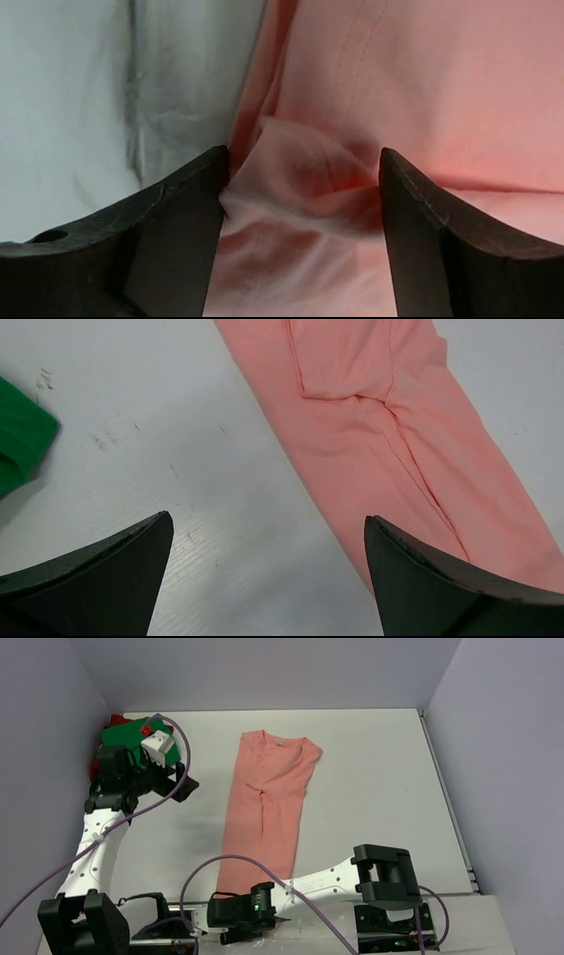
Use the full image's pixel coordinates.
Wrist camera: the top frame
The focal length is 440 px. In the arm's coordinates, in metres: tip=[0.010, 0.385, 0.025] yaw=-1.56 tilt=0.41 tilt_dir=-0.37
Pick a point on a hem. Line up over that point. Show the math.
Hem: at (310, 196)
Going straight down, the gripper lands at: (302, 158)
Offset right in the picture ≈ 0.001 m
Offset up in the picture ≈ -0.010 m
Picture right, in the arm's axes = (cos(yaw), sin(yaw)) = (cos(-1.56), sin(-1.56)) = (0.011, -1.000)
Picture up, in the arm's axes = (-sin(yaw), cos(yaw)) = (1.000, 0.011)
Move = offset right * picture right + offset up * picture up = 0.001 * (0.011, -1.000) + (-0.010) * (1.000, 0.011) = (-0.010, -0.001) m
Target = tip + move = (0.010, 0.385) + (-0.010, -0.001) = (0.000, 0.384) m
Distance to move = sqrt((-0.010)^2 + (-0.001)^2) = 0.010 m
Lined up already (within 0.02 m)? 0.010 < 0.02, so yes
